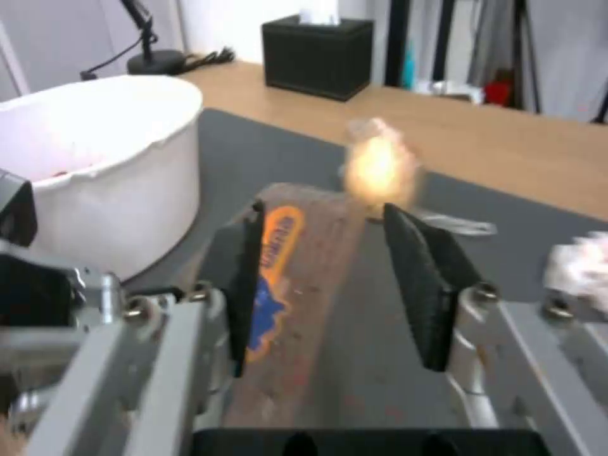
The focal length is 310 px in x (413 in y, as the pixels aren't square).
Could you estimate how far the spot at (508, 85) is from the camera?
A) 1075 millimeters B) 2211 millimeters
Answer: B
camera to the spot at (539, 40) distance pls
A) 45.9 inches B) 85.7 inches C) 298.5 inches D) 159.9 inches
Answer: B
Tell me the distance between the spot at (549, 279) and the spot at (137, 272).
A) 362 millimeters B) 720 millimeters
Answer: A
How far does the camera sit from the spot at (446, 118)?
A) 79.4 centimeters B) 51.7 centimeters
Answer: B
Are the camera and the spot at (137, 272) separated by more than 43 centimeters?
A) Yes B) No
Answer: B
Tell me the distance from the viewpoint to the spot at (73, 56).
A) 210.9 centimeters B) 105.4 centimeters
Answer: B
